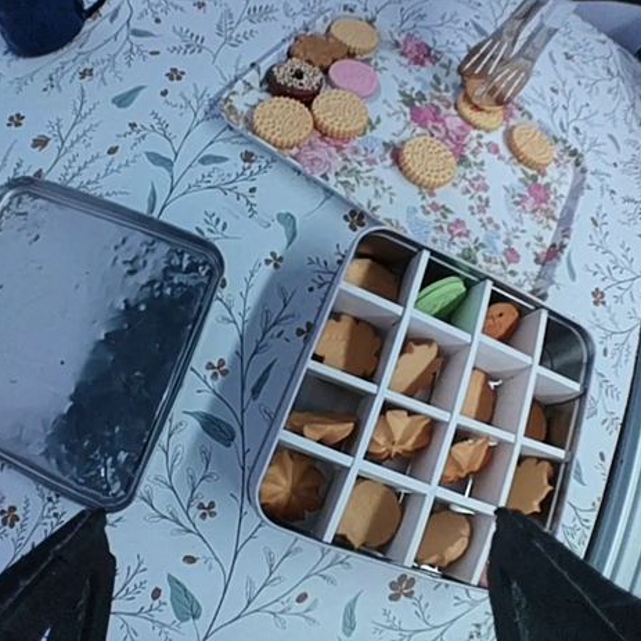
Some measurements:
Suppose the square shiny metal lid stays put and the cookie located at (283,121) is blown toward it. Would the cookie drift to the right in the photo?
No
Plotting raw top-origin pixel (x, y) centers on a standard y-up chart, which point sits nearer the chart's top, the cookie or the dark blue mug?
The cookie
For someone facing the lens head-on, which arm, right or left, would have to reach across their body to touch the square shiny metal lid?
Left
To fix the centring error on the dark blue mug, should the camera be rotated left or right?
Left
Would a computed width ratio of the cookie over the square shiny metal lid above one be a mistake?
Yes
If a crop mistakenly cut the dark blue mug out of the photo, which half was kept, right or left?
Right
